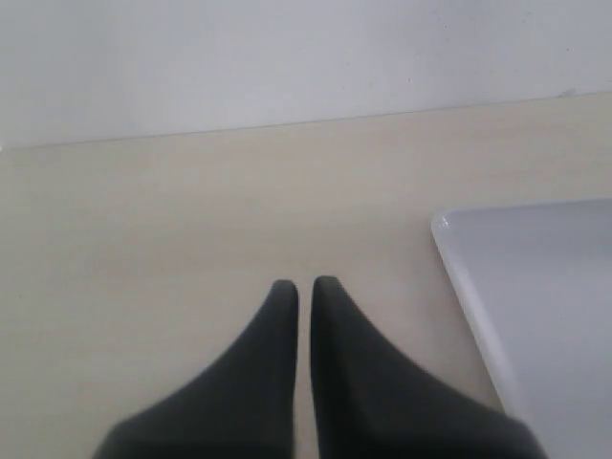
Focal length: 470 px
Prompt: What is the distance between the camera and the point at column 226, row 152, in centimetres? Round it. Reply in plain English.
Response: Seen from the camera, the point at column 226, row 152 lies at a depth of 61 cm.

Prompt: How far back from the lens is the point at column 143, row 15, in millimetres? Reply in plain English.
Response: From the viewpoint of this photo, the point at column 143, row 15 is 581 mm away.

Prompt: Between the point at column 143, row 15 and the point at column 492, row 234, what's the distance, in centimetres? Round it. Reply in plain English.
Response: From the point at column 143, row 15 to the point at column 492, row 234 it is 47 cm.

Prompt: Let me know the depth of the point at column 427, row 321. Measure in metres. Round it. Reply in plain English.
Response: Looking through the camera, the point at column 427, row 321 is about 0.34 m away.

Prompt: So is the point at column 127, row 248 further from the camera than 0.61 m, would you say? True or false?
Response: false

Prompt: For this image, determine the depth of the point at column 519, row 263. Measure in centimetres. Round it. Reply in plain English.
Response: In this image, the depth of the point at column 519, row 263 is roughly 38 cm.

